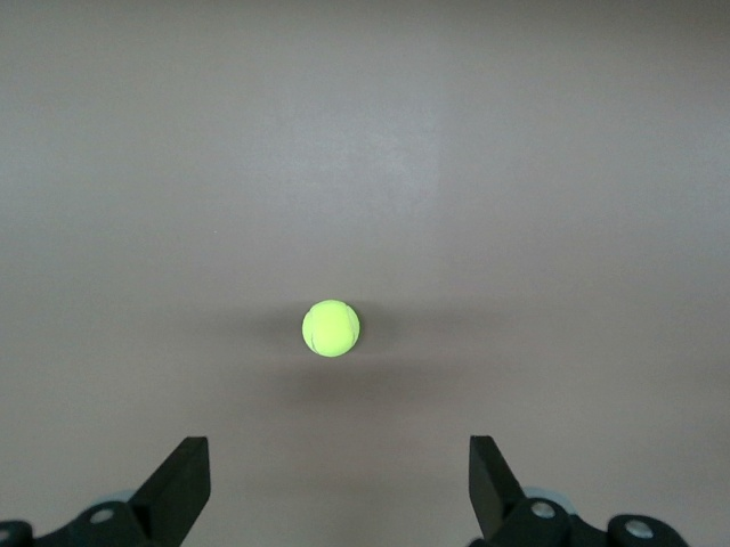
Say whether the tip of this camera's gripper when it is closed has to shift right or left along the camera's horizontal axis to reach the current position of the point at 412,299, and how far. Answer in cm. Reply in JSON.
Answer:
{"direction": "right", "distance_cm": 6.2}

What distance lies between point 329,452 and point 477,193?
0.36 meters

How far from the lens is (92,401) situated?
537 millimetres

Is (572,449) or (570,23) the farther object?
(572,449)

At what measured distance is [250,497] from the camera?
556mm

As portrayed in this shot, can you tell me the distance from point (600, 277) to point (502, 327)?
132 mm

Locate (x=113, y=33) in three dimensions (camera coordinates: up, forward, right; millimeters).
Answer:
(270, 482, -281)

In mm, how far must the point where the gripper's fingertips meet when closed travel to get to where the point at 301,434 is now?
411

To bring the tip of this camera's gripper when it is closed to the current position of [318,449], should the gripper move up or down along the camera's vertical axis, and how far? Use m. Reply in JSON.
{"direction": "down", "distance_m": 0.151}

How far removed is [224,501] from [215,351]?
7.76 inches

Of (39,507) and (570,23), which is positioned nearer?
(570,23)

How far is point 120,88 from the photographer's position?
489 mm

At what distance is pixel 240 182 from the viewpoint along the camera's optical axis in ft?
1.66

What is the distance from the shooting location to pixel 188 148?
500 mm

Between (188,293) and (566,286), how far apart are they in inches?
17.76

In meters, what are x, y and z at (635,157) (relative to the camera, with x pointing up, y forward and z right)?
(0.141, 0.512, 0.312)

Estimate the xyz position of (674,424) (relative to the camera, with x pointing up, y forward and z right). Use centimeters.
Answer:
(-18.5, 55.5, 38.8)

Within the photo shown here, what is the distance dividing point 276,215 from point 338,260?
3.45 inches

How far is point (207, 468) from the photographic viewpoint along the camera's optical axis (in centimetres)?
15.1

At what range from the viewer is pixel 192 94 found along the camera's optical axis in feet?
1.61

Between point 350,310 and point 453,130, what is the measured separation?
236mm

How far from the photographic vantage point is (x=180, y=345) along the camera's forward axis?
52.9 cm

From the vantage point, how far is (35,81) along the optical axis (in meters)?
0.49

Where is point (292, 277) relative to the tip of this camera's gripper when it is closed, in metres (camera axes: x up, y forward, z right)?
(0.063, 0.357, -0.079)
